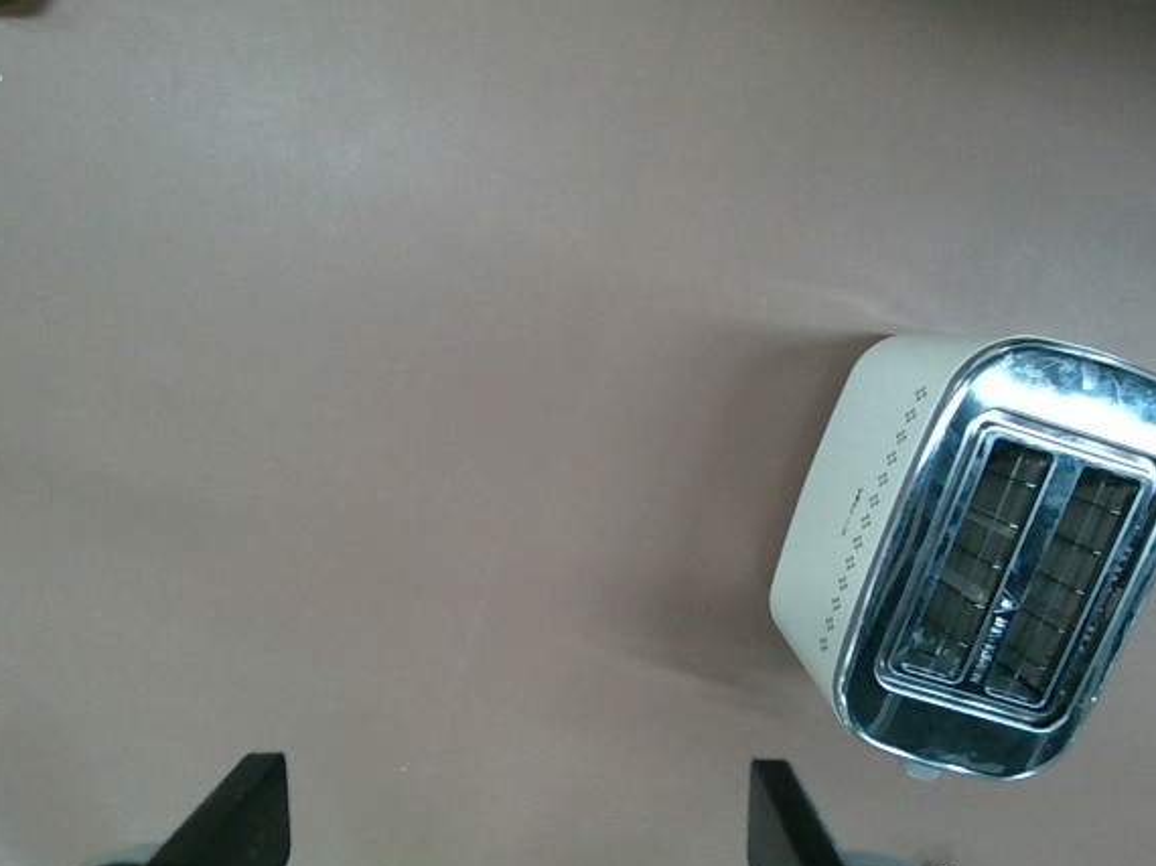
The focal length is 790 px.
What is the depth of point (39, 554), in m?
0.607
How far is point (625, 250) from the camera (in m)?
0.566
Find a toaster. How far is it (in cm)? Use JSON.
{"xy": [998, 487], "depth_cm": 45.2}
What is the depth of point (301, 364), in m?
0.580
